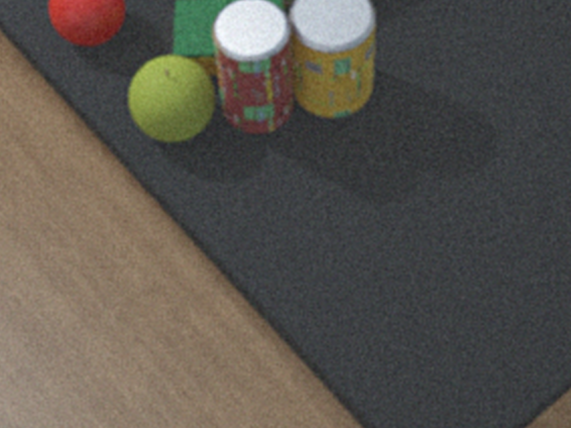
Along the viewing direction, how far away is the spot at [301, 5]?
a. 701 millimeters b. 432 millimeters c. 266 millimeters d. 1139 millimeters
d
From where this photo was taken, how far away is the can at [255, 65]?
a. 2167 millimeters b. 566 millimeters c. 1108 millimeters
c
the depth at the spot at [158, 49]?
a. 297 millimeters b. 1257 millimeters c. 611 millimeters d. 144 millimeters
b
